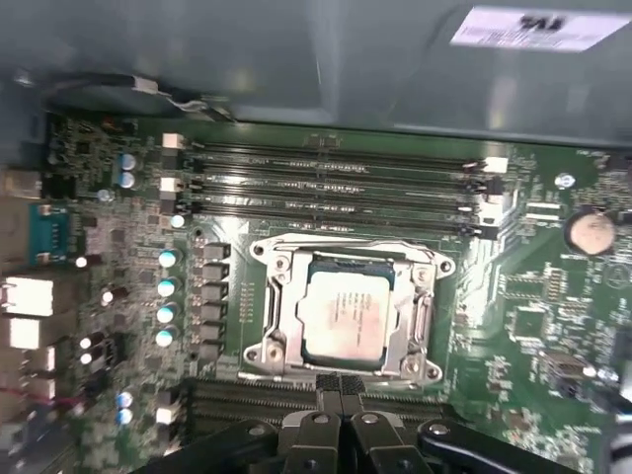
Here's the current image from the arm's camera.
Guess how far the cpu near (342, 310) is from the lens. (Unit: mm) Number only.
195
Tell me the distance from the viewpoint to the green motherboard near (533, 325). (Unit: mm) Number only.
199
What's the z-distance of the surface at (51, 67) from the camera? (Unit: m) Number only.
0.14
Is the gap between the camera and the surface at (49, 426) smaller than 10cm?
No.
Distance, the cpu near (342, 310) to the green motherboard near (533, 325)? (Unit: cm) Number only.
10
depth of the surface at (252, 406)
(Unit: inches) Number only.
8
